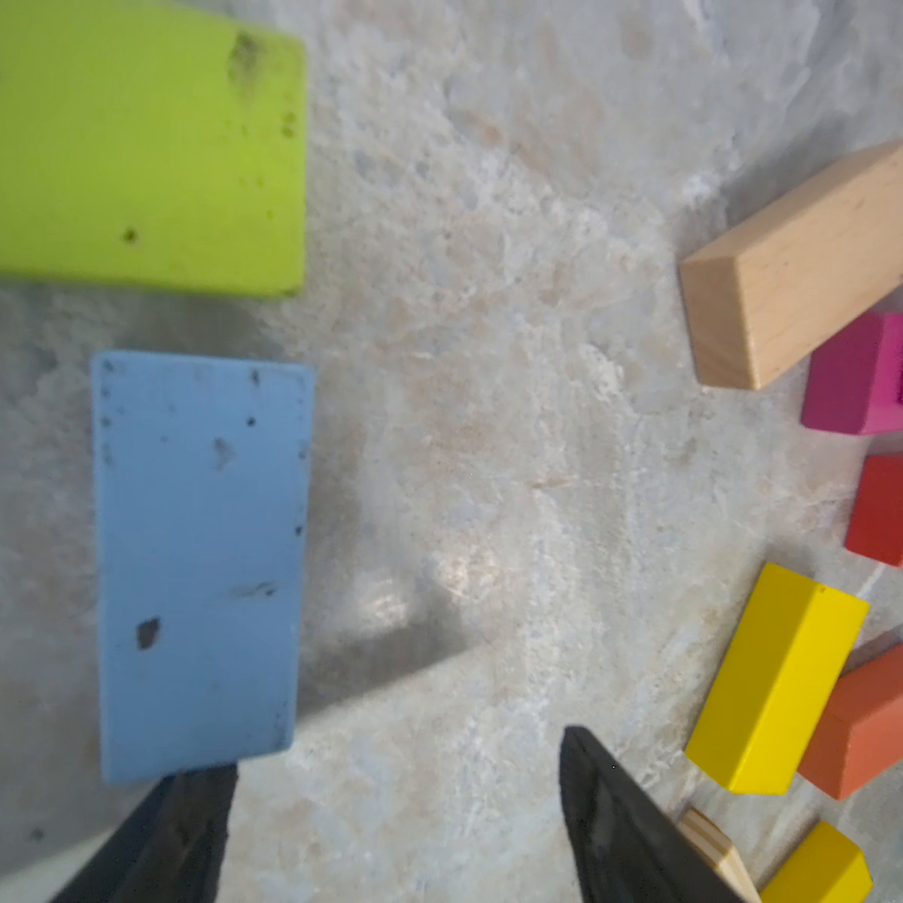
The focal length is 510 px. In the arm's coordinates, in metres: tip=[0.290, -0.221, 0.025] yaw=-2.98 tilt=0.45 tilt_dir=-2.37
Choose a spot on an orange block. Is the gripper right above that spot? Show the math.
Orange block: pixel (884, 716)
Where the gripper would land: (376, 698)
Error right in the image ≈ 0.174 m
Error up in the image ≈ -0.047 m
Image right, in the arm's axes = (cos(yaw), sin(yaw)) = (cos(-2.98), sin(-2.98)) = (-0.987, -0.161)
Image up, in the arm's axes = (-sin(yaw), cos(yaw)) = (0.161, -0.987)
Move = error right · image right + error up · image up = 0.174 · (-0.987, -0.161) + (-0.047) · (0.161, -0.987) = (-0.179, 0.018) m
Target = tip + move = (0.290, -0.221) + (-0.179, 0.018) = (0.111, -0.203) m
Distance to move = √((-0.179)² + 0.018²) = 0.180 m
Lined up (within 0.02 m)? 0.180 ≥ 0.02, so no
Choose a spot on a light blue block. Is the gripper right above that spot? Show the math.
Light blue block: pixel (202, 424)
Where the gripper would land: (376, 698)
Error right in the image ≈ -0.030 m
Error up in the image ≈ 0.060 m
Image right, in the arm's axes = (cos(yaw), sin(yaw)) = (cos(-2.98), sin(-2.98)) = (-0.987, -0.161)
Image up, in the arm's axes = (-sin(yaw), cos(yaw)) = (0.161, -0.987)
Move = error right · image right + error up · image up = -0.030 · (-0.987, -0.161) + 0.060 · (0.161, -0.987) = (0.039, -0.054) m
Target = tip + move = (0.290, -0.221) + (0.039, -0.054) = (0.329, -0.275) m
Distance to move = √(0.039² + (-0.054)²) = 0.067 m
Lined up (within 0.02 m)? 0.067 ≥ 0.02, so no
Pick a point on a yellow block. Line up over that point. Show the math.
Yellow block: pixel (804, 618)
Where the gripper would land: (376, 698)
Error right in the image ≈ 0.118 m
Error up in the image ≈ 0.000 m
Image right, in the arm's axes = (cos(yaw), sin(yaw)) = (cos(-2.98), sin(-2.98)) = (-0.987, -0.161)
Image up, in the arm's axes = (-sin(yaw), cos(yaw)) = (0.161, -0.987)
Move = error right · image right + error up · image up = 0.118 · (-0.987, -0.161) + 0.000 · (0.161, -0.987) = (-0.116, -0.019) m
Target = tip + move = (0.290, -0.221) + (-0.116, -0.019) = (0.174, -0.240) m
Distance to move = √((-0.116)² + (-0.019)²) = 0.118 m
Already lined up (within 0.02 m)? 0.118 ≥ 0.02, so no
